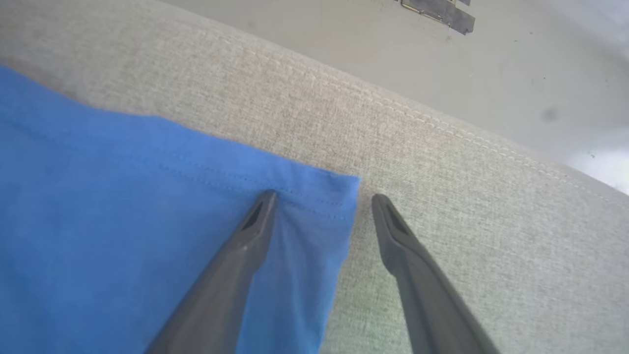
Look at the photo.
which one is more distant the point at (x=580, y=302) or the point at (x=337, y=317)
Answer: the point at (x=580, y=302)
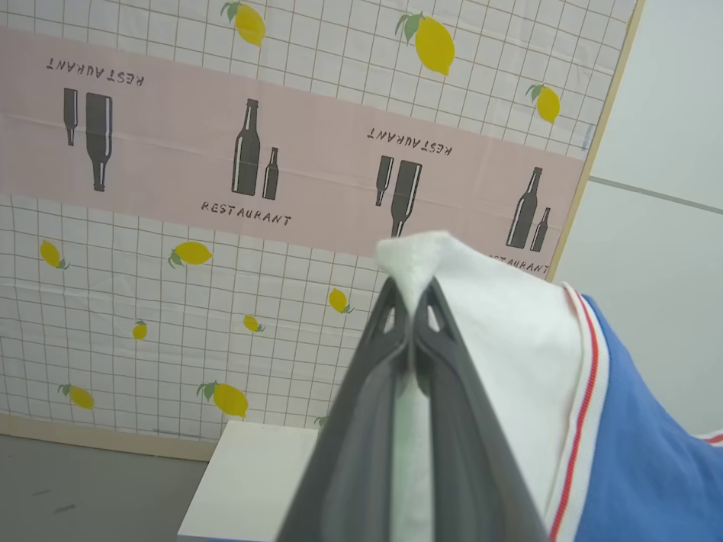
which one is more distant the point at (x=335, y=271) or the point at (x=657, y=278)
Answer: the point at (x=657, y=278)
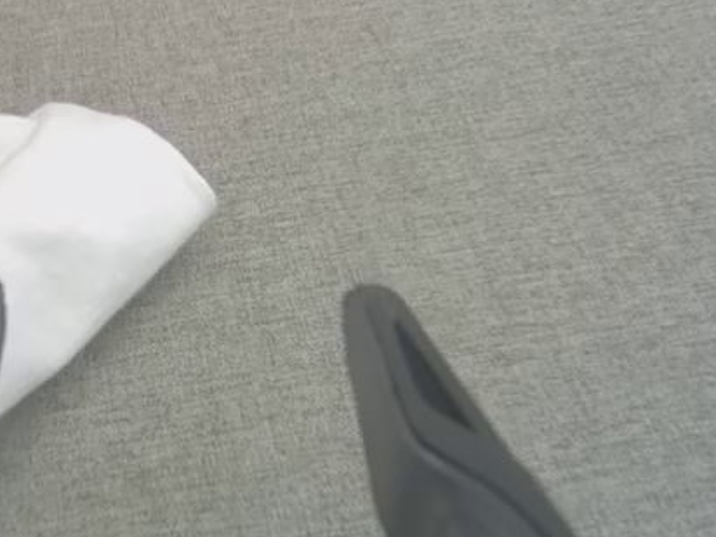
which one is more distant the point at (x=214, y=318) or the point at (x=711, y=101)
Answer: the point at (x=711, y=101)
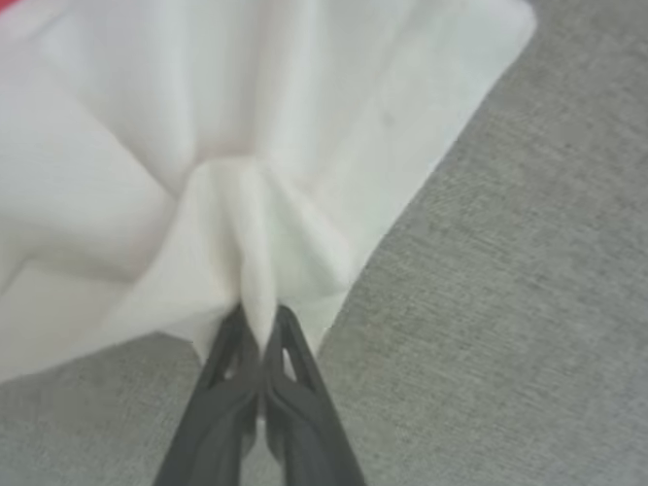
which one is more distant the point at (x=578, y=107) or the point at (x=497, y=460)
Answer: the point at (x=497, y=460)
